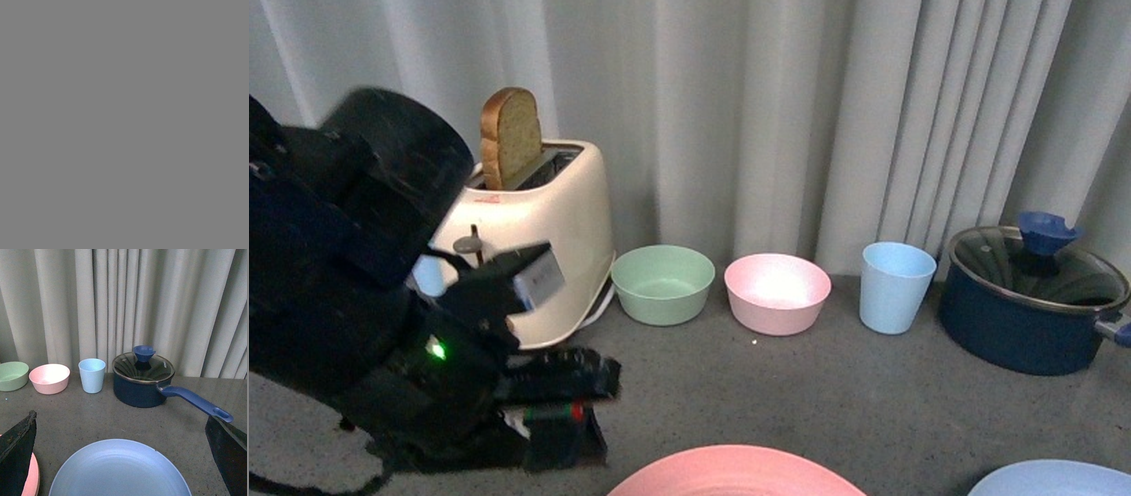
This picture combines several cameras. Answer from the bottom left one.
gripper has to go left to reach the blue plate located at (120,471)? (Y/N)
N

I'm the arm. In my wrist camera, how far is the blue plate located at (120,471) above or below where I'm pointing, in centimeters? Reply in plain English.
Target offset 27.2cm down.

